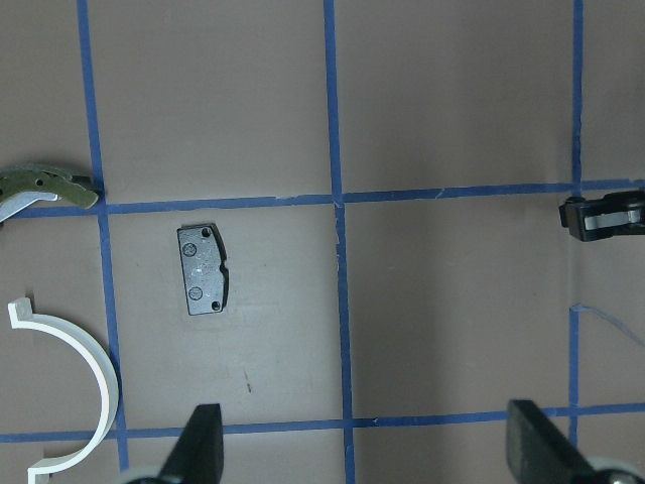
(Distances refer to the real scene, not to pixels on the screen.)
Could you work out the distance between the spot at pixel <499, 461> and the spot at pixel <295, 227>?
13.2in
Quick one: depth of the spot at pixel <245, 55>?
18.1in
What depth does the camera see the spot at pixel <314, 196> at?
18.7in
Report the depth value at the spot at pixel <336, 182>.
18.6in
